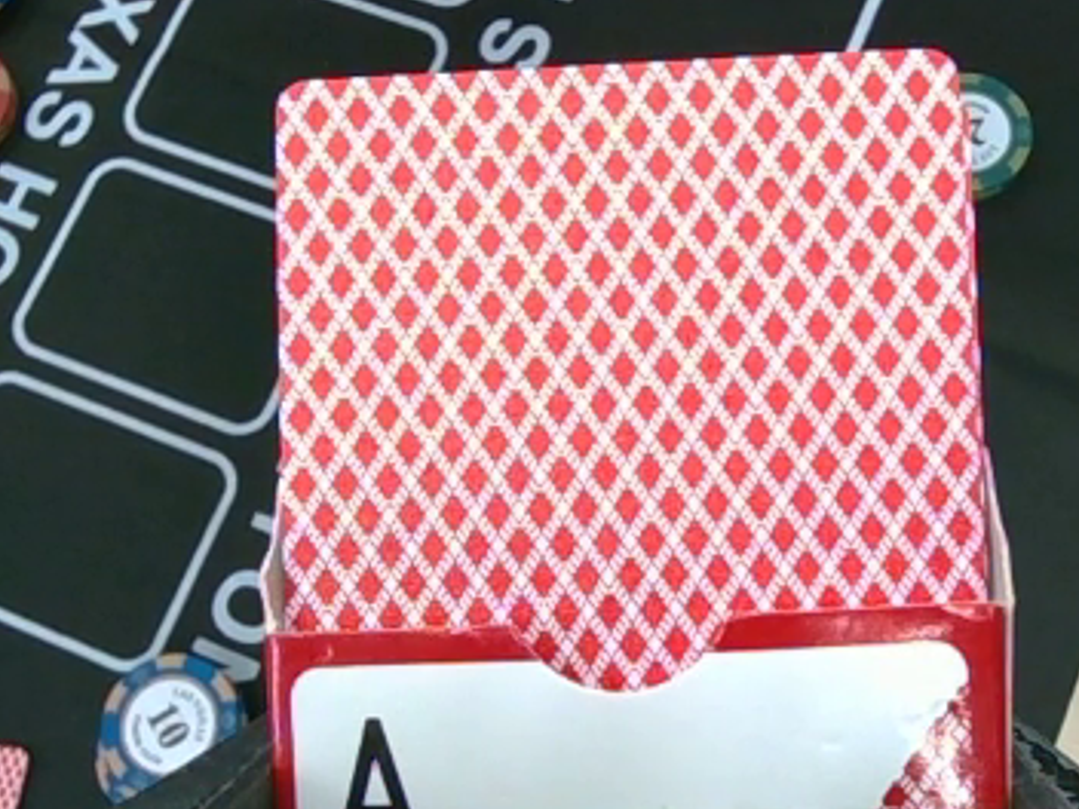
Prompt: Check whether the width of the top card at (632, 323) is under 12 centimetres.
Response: Yes

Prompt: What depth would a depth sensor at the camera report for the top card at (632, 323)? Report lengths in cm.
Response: ~11.7 centimetres

